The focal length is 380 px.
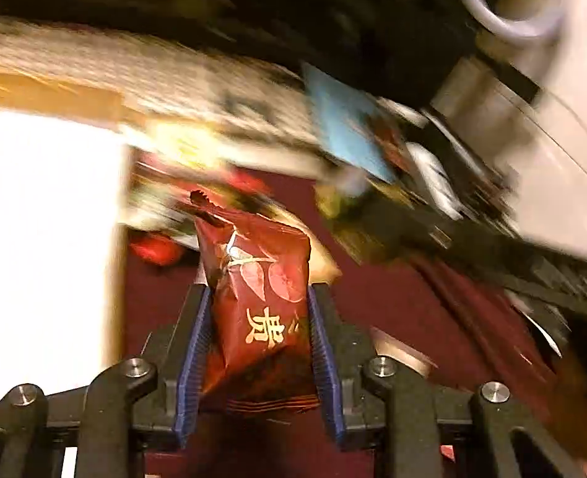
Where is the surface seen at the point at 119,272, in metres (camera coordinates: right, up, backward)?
(-0.108, -0.023, -0.221)

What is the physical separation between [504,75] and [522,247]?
407 millimetres

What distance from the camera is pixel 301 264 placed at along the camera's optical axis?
0.411 ft

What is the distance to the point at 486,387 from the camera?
0.075 m

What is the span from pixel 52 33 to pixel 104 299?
0.325 metres

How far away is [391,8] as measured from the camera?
41.1 centimetres

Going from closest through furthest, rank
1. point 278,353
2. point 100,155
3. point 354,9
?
point 278,353 < point 100,155 < point 354,9

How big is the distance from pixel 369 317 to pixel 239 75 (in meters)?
0.308

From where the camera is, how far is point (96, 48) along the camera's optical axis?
33.5 cm

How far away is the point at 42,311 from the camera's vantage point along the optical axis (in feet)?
0.577

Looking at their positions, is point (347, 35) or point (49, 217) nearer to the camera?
point (49, 217)

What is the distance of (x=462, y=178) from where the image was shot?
1.421ft

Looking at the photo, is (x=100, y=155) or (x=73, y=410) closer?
(x=73, y=410)

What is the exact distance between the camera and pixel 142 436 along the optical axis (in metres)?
0.065

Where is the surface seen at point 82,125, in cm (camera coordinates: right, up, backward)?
(-18.8, 9.8, -29.3)

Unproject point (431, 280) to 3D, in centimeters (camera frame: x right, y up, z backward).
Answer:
(13.0, -4.1, -34.3)

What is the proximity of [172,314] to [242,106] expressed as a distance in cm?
25.3

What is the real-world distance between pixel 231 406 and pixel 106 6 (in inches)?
17.00

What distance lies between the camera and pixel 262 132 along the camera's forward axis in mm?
378

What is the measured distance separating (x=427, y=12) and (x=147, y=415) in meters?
0.522

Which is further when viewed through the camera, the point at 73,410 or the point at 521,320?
the point at 521,320

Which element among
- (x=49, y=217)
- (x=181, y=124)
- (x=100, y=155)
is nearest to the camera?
(x=49, y=217)

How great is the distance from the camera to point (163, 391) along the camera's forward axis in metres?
0.074
